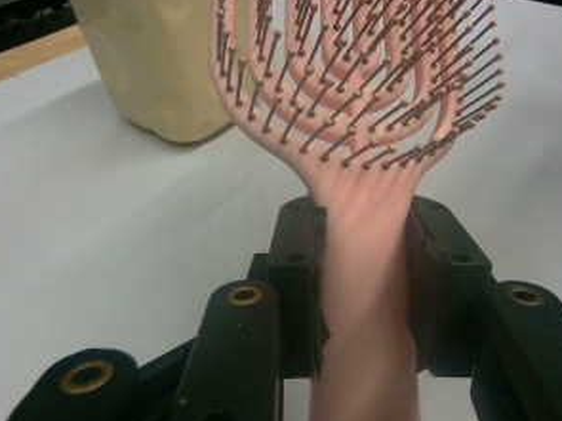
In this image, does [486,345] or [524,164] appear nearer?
[486,345]

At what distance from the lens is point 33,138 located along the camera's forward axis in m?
0.293

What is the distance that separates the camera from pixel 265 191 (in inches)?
9.61

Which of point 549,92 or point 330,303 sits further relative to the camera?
point 549,92

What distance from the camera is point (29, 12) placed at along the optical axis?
183.8 centimetres

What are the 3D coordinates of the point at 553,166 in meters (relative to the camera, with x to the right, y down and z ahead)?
(0.171, -0.028, 0.243)

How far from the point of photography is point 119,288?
0.669 feet

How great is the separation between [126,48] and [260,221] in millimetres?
119

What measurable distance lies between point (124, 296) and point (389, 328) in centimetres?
15.2

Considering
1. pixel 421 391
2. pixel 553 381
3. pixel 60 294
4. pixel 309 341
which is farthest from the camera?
pixel 60 294

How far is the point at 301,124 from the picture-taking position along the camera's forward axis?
82 mm

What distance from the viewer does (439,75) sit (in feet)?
0.293

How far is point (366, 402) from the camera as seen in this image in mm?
78

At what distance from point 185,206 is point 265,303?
178 mm

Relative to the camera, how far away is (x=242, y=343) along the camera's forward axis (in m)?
0.060

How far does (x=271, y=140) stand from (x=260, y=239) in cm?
13.8

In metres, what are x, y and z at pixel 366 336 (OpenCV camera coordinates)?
(0.017, 0.025, 0.082)

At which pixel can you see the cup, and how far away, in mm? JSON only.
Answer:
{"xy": [155, 65], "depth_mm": 232}
